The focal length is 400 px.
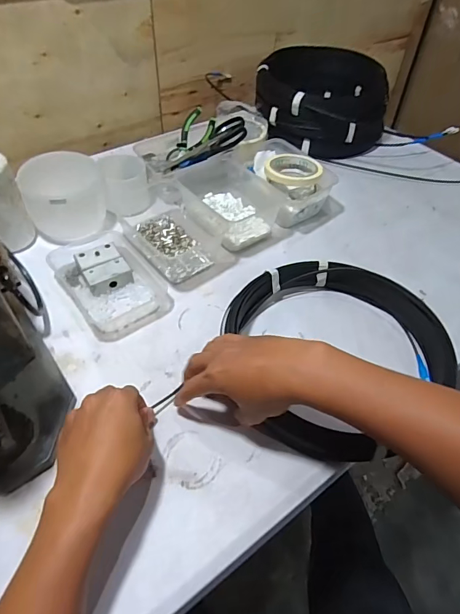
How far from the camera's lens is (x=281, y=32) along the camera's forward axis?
1068 mm

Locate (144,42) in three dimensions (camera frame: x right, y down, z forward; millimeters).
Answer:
(-184, -572, 870)

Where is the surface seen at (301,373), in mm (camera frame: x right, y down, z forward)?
(64, 60, 359)

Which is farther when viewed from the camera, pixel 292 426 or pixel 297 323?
pixel 297 323

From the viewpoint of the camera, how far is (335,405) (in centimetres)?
34.6

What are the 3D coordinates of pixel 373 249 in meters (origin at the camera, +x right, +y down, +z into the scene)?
(0.239, -0.096, 0.669)

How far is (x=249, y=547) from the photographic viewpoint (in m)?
0.39

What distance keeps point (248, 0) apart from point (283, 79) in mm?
195

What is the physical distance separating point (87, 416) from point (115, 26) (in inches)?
31.98

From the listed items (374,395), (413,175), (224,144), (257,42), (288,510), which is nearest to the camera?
(374,395)

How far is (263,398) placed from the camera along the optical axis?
379 mm

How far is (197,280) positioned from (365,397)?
0.34 meters

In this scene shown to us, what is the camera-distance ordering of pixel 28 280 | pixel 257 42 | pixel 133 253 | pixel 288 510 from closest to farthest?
1. pixel 288 510
2. pixel 28 280
3. pixel 133 253
4. pixel 257 42

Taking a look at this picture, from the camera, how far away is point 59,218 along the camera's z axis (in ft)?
2.16

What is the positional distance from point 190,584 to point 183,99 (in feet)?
3.31

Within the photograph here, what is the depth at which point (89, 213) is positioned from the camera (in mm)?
670

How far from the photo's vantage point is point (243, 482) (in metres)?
0.42

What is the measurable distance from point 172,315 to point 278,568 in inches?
29.90

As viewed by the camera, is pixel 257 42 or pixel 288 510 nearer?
pixel 288 510

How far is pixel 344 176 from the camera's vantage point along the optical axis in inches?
31.52

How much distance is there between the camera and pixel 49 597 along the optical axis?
28.9 centimetres

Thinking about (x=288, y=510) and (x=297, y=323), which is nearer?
(x=288, y=510)

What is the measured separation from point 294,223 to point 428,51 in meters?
1.08
